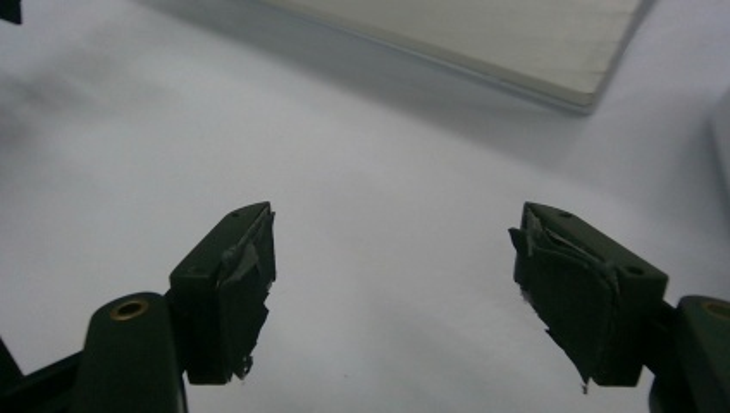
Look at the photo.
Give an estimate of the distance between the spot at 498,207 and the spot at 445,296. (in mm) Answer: 56 mm
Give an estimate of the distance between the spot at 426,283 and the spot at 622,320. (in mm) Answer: 123 mm
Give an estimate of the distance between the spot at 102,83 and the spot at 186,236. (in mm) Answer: 190 mm
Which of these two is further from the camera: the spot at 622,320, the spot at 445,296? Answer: the spot at 445,296
